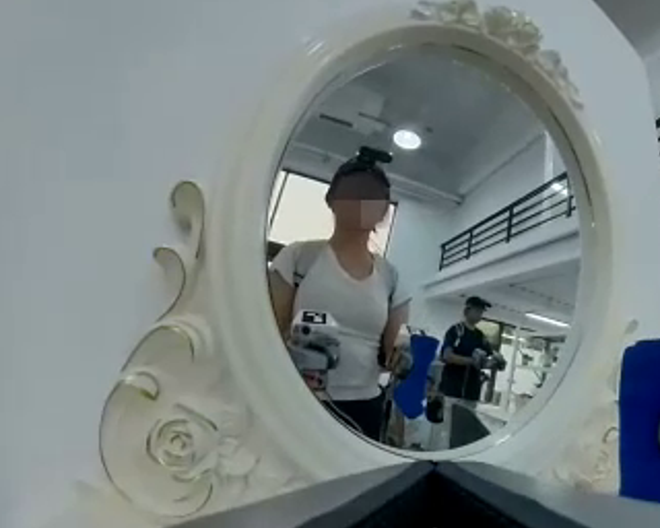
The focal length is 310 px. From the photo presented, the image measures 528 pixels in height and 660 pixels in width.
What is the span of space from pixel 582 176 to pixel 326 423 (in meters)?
0.505

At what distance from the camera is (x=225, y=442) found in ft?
0.825

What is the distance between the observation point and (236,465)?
249mm

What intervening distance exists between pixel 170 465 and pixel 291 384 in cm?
13.2

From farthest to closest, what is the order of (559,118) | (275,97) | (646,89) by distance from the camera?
(646,89)
(559,118)
(275,97)

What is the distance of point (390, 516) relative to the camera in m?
0.069

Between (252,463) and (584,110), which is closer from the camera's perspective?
(252,463)

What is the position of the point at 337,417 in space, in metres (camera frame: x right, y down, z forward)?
(0.001, 0.147, 0.283)

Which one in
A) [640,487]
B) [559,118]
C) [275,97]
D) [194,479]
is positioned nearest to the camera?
[640,487]

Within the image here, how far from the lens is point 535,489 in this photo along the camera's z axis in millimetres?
60

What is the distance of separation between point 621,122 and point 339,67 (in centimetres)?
56.9

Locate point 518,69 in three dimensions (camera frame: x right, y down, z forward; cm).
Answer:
(26.7, -31.9, 39.3)

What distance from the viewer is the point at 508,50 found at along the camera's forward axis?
0.378 meters

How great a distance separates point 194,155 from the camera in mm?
305

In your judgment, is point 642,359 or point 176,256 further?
point 176,256

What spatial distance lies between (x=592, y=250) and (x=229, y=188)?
47.6cm

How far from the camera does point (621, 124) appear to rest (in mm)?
429

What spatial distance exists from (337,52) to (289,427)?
392 millimetres

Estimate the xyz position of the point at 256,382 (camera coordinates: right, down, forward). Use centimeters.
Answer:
(-6.7, 10.0, 26.6)

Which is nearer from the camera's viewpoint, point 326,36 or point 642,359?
point 642,359

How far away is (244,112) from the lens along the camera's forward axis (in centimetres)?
31.6

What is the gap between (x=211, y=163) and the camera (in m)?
0.302

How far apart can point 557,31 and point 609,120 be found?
0.203 meters
